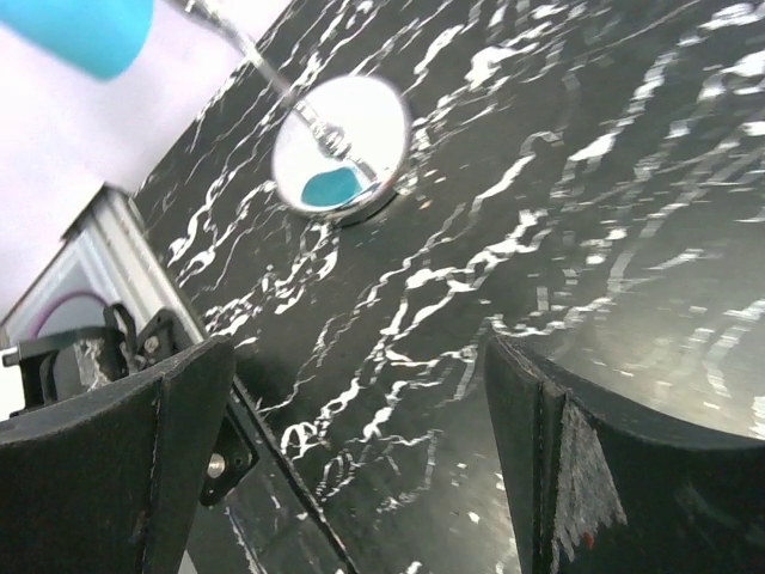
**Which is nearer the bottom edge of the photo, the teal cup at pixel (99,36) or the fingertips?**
the fingertips

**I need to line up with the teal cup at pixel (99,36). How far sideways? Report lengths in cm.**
left by 17.5 cm

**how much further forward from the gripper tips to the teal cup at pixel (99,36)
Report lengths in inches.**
9.7 in

